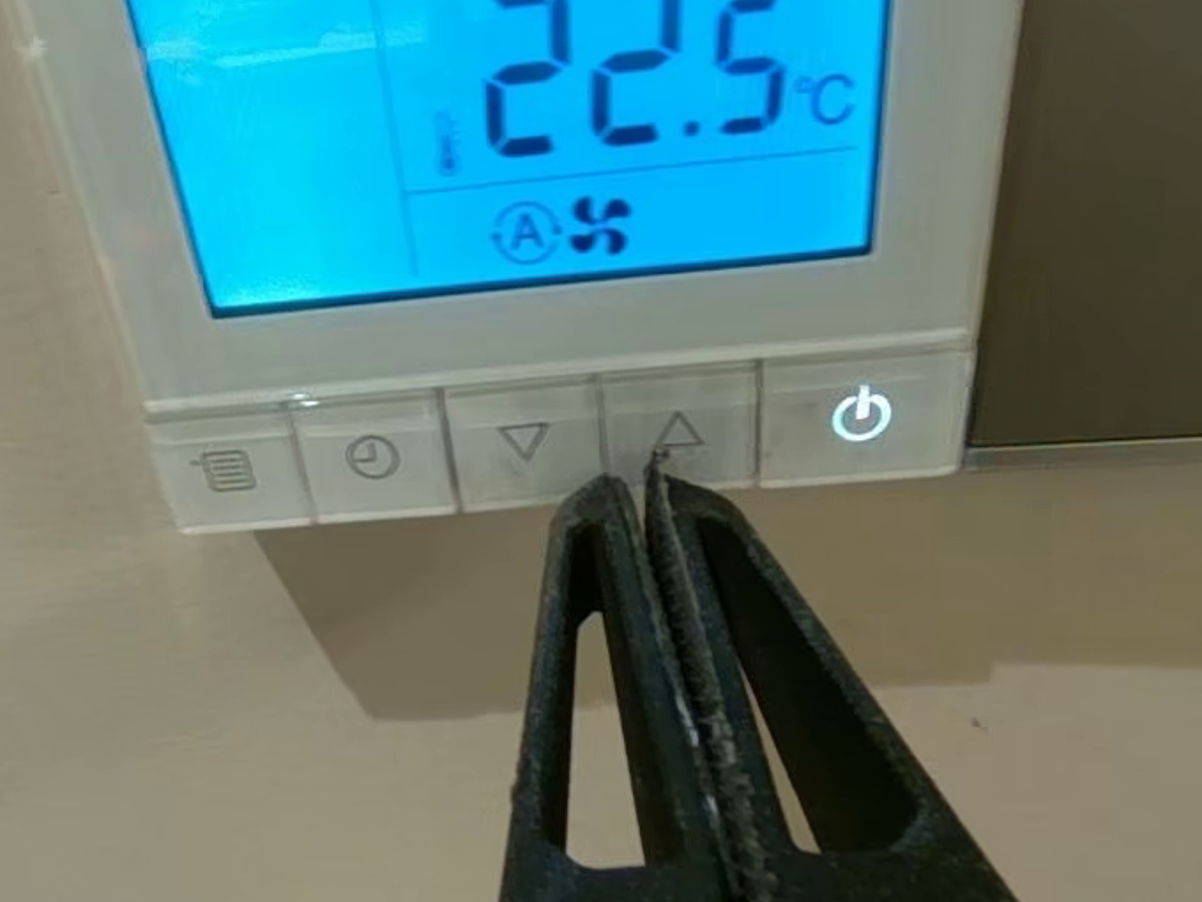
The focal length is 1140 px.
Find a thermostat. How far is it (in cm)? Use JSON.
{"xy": [536, 193], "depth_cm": 10.9}
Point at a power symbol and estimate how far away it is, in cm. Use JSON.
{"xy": [867, 414], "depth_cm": 11.9}
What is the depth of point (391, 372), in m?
0.120
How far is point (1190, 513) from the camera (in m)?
0.145
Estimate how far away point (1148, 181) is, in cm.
10.8
